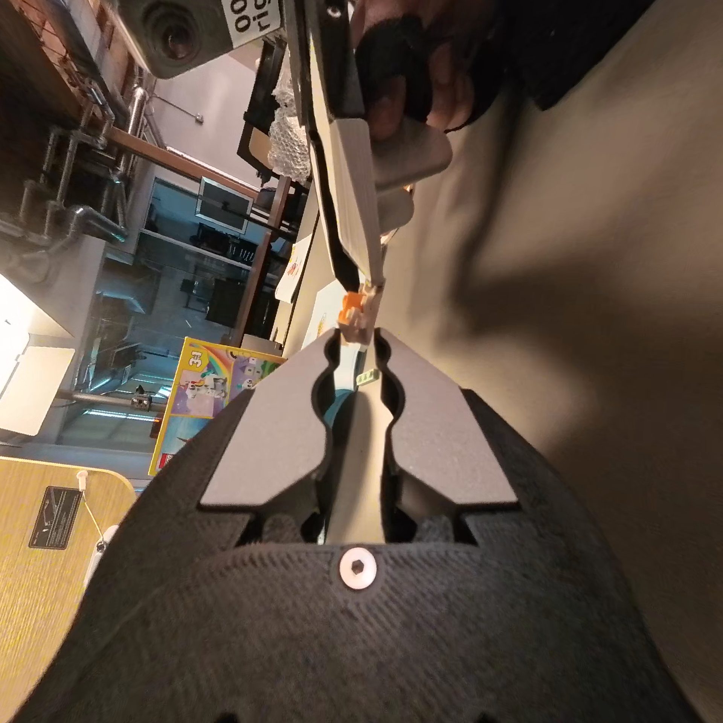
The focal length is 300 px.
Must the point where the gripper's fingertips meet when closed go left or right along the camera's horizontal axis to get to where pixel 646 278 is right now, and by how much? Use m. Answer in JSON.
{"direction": "right", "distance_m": 0.086}

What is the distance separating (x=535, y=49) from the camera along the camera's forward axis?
0.14 meters

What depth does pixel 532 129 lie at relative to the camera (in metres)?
0.14

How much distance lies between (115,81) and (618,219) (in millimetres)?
5905

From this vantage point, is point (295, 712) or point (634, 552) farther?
point (634, 552)

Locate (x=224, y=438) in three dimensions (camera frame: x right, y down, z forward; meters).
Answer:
(-0.035, 0.020, 0.078)

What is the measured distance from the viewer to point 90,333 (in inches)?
181.45

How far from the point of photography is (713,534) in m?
0.07

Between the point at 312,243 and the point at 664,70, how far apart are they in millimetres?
464

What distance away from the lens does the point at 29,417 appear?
57.0cm

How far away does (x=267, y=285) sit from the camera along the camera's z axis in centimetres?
312.2

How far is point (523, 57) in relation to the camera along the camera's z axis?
0.14m

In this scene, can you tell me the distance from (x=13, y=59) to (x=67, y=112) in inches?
28.31

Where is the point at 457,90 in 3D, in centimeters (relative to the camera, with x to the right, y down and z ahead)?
(5.0, -14.3, 16.0)

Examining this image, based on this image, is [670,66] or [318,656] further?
[670,66]

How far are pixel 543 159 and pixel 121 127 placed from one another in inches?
243.81

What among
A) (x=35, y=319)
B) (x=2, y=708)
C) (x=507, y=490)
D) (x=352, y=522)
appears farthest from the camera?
(x=35, y=319)

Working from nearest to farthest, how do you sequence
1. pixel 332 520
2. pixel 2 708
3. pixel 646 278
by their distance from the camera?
pixel 646 278, pixel 332 520, pixel 2 708

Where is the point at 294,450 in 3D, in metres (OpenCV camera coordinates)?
(-0.017, 0.022, 0.075)

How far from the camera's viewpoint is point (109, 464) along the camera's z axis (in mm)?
4307

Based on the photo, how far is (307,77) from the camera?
0.488ft

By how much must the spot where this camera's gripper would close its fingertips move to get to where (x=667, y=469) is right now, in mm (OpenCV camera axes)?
(78, 43, -74)

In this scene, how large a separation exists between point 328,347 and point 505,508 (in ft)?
0.26

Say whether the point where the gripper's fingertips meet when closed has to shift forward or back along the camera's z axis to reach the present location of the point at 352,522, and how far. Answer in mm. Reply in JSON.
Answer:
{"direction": "forward", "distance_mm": 51}

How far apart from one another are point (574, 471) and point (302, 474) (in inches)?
3.37

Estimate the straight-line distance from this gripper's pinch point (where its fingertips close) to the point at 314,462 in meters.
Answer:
0.09

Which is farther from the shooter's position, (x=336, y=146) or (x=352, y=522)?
(x=352, y=522)
